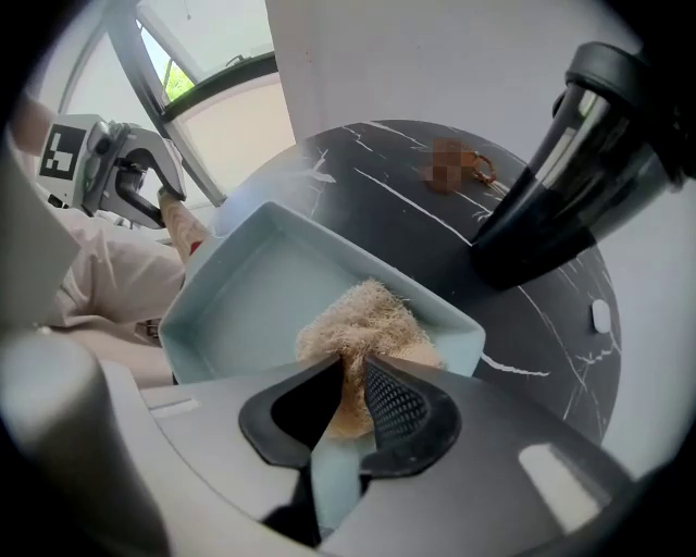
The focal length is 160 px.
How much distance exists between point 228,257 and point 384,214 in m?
0.159

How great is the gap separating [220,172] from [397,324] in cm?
151.4

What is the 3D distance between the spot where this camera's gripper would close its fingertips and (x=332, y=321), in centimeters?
2.2

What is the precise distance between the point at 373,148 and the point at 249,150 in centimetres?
106.0

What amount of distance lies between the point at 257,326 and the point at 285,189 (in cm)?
16.9

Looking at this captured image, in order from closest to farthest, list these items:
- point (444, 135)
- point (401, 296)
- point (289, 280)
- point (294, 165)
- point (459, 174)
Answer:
point (401, 296)
point (289, 280)
point (459, 174)
point (294, 165)
point (444, 135)

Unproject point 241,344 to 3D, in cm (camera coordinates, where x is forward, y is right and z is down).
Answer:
(11.7, -8.9, 5.8)

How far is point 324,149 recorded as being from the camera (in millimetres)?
232

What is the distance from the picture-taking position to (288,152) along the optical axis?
0.780 feet

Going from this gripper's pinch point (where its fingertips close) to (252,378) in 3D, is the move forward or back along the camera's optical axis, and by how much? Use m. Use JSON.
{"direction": "back", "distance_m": 0.044}

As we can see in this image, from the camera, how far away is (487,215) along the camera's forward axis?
0.165 m

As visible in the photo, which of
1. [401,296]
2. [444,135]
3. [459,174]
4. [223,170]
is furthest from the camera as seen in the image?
[223,170]

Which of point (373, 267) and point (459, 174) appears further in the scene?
point (459, 174)

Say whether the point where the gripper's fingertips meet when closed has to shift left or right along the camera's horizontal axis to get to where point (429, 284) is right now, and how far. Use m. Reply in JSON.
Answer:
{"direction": "right", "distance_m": 0.076}

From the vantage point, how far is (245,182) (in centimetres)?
21.4

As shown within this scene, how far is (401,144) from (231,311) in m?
0.341

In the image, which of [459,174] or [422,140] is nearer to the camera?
[459,174]

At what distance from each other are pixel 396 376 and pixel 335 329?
0.054m

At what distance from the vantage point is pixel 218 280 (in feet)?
0.427

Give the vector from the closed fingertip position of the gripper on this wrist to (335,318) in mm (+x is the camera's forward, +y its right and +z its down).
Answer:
(10, -3, -22)

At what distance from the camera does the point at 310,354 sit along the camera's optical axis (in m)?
0.109

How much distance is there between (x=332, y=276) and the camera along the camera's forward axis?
138 mm

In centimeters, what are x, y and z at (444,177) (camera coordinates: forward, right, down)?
(18.7, 13.0, -13.2)

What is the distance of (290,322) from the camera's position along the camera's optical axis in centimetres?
12.4

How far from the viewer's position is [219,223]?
0.180m

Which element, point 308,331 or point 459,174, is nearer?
point 308,331

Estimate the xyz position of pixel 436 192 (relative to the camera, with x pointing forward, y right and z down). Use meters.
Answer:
(0.181, 0.110, -0.104)
